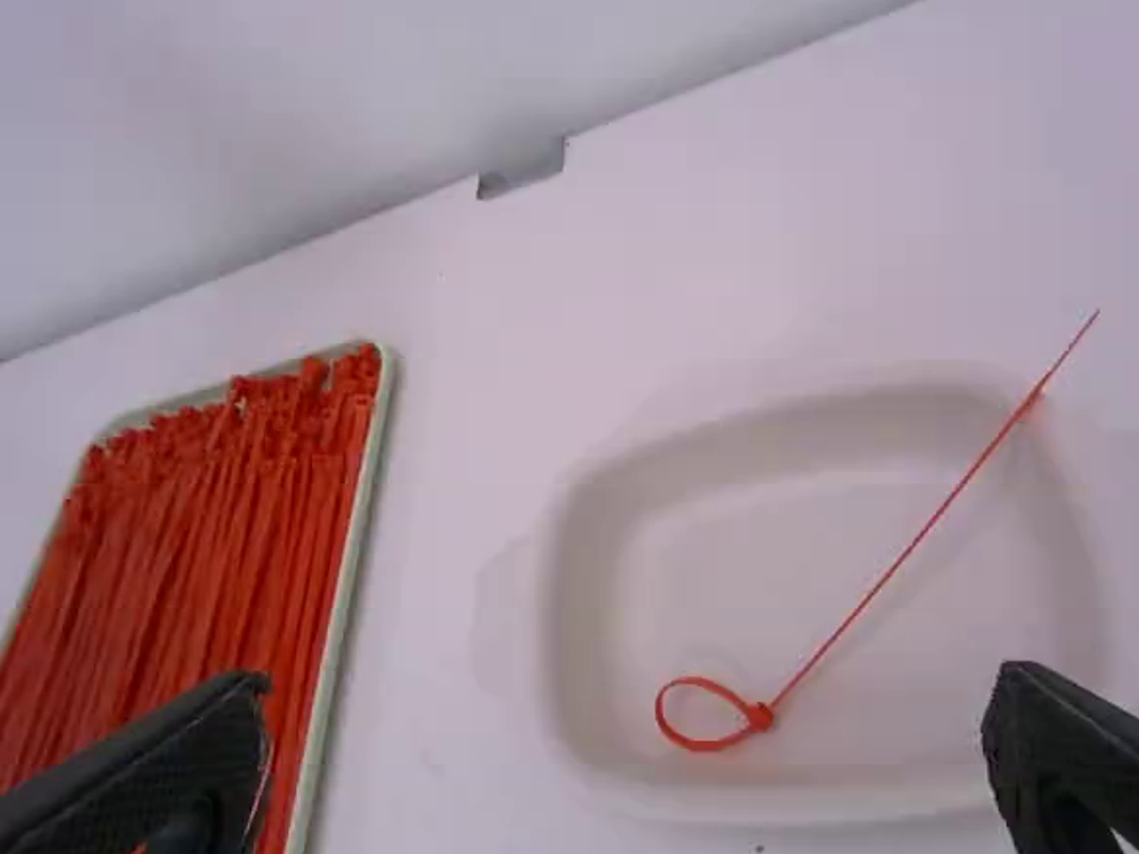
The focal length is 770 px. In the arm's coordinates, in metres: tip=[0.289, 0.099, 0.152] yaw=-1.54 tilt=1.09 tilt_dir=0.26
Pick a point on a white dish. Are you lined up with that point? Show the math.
White dish: at (859, 782)
Spot straight below the gripper: (874, 842)
Error right in the picture ≈ 0.001 m
Error up in the picture ≈ 0.014 m
Picture right, in the arm's axes = (cos(yaw), sin(yaw)) = (cos(-1.54), sin(-1.54)) = (0.031, -1.000)
Picture up, in the arm's axes = (-sin(yaw), cos(yaw)) = (1.000, 0.031)
Move = error right × picture right + error up × picture up = 0.001 × (0.031, -1.000) + 0.014 × (1.000, 0.031) = (0.014, -0.001) m
New position = tip + move = (0.289, 0.099) + (0.014, -0.001) = (0.303, 0.098) m
Length of the move = √(0.014² + (-0.001)²) = 0.014 m
Lined up (within 0.02 m)? 0.014 < 0.02, so yes
